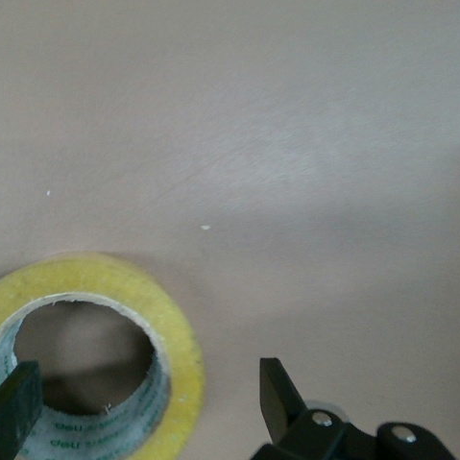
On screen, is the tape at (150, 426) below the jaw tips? yes
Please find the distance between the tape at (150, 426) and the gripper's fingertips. 30 mm
